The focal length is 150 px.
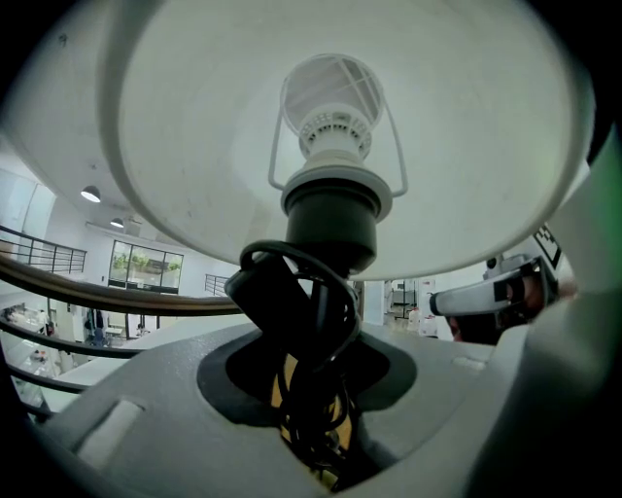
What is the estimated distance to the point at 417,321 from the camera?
2.73m

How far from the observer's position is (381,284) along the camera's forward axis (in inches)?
146.64

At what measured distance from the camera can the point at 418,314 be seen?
270.5 cm

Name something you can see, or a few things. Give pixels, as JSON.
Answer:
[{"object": "socket", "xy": [330, 219]}]

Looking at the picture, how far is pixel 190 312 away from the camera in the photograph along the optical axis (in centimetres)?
46.4

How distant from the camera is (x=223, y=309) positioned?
587 millimetres

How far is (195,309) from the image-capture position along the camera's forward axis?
1.582ft

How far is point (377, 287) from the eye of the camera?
12.351 ft
